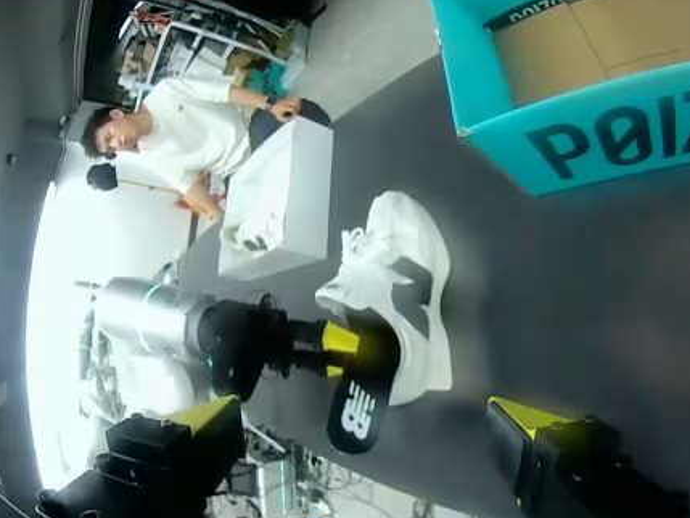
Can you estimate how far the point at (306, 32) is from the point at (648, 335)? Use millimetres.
Roughly 3788 mm.
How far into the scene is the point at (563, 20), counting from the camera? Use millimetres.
Roughly 309 mm.
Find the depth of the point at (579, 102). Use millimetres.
Roughly 179 mm.
